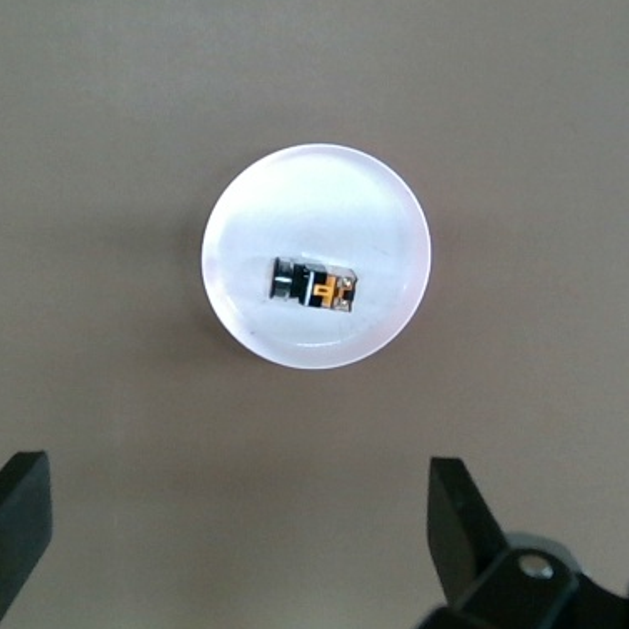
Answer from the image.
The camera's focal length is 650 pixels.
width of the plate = 18.5 cm
